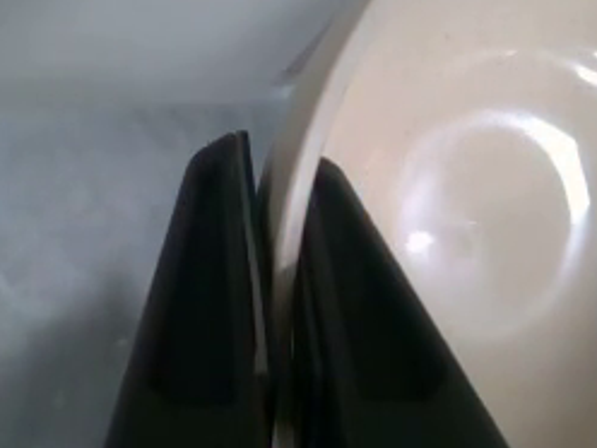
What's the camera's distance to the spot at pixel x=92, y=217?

0.779 m

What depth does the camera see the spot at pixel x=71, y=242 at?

0.769 m

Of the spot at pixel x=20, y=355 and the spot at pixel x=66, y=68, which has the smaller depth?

the spot at pixel x=66, y=68

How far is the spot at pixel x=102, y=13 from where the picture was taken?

0.486 m

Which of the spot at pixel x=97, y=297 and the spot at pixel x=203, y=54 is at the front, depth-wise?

the spot at pixel x=203, y=54

